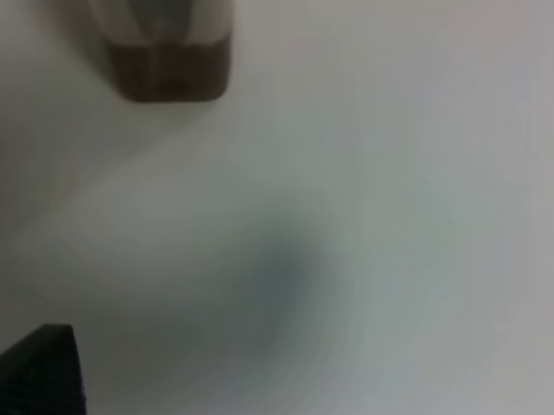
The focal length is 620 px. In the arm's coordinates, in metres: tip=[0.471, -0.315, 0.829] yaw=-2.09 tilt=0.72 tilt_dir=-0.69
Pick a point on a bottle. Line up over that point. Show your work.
Bottle: pixel (150, 33)
Going straight down, the gripper lands at: (289, 400)
Offset right in the picture ≈ -0.041 m
Offset up in the picture ≈ 0.093 m
Picture right, in the arm's axes = (cos(yaw), sin(yaw)) = (cos(-2.09), sin(-2.09)) = (-0.496, -0.868)
Picture up, in the arm's axes = (-sin(yaw), cos(yaw)) = (0.868, -0.496)
Move = offset right * picture right + offset up * picture up = -0.041 * (-0.496, -0.868) + 0.093 * (0.868, -0.496) = (0.101, -0.011) m
New position = tip + move = (0.471, -0.315) + (0.101, -0.011) = (0.572, -0.326) m
Length of the move = sqrt(0.101^2 + (-0.011)^2) = 0.102 m
Already lined up (within 0.02 m)? 0.102 >= 0.02, so no
